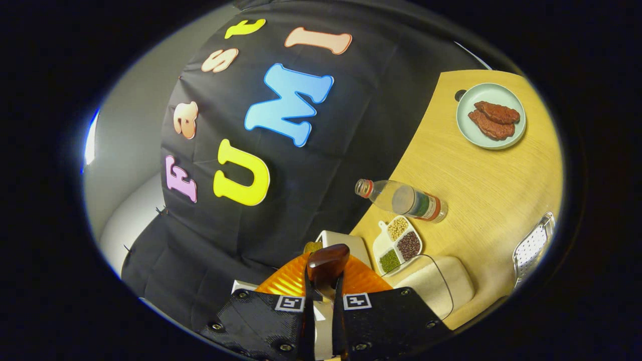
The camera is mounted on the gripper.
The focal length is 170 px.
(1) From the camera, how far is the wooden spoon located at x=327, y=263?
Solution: 89 millimetres
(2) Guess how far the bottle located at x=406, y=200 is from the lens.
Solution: 251 millimetres
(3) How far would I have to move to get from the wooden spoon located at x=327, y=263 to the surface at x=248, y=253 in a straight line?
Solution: 985 millimetres
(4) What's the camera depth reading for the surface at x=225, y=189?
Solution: 706 millimetres
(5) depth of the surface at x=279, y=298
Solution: 62 millimetres
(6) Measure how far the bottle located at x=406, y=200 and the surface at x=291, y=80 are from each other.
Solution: 619 millimetres
